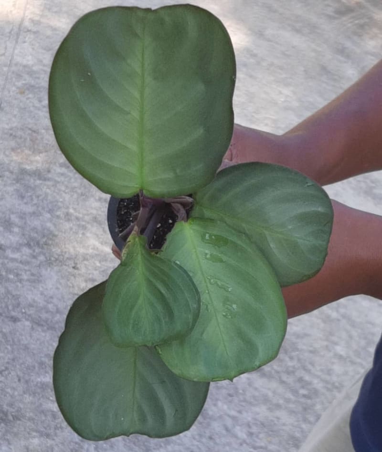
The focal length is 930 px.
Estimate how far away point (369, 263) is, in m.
1.139
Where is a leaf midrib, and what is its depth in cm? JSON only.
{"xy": [142, 108], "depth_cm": 81.6}
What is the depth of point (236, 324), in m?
0.849
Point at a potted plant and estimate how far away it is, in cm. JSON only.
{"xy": [209, 245], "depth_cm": 87.0}
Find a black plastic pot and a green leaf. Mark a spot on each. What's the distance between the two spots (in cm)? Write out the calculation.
Black plastic pot: pixel (122, 225), depth: about 110.7 cm
Green leaf: pixel (143, 99), depth: about 81.2 cm
Difference in the image plane: about 11.7 cm
Depth difference = 110.7 - 81.2 = 29.5 cm
Total distance = sqrt(difference in the image plane^2 + depth difference^2) = sqrt(11.7^2 + 29.5^2) = 31.7 cm
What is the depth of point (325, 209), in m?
0.863
